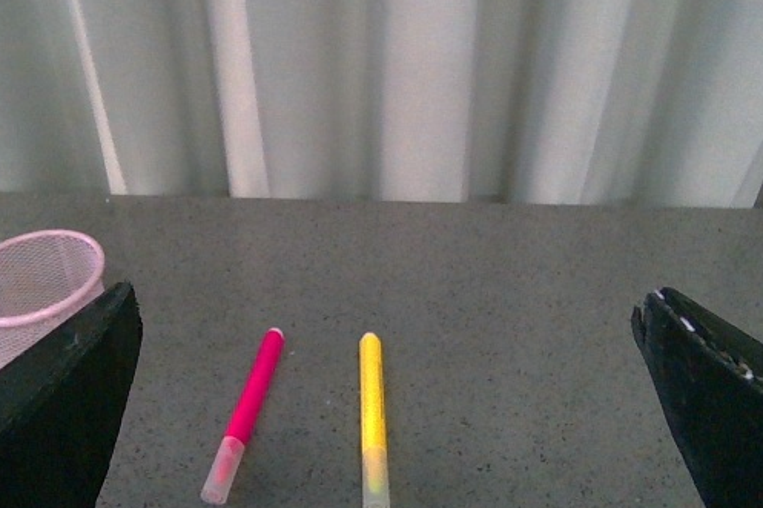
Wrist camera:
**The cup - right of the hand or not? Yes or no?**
no

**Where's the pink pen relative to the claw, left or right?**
left

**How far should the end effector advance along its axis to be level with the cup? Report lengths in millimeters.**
264 mm

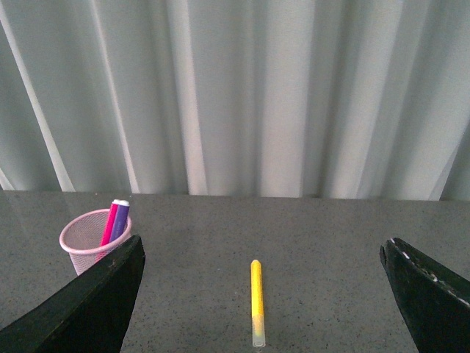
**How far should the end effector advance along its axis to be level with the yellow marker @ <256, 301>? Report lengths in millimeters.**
181 mm

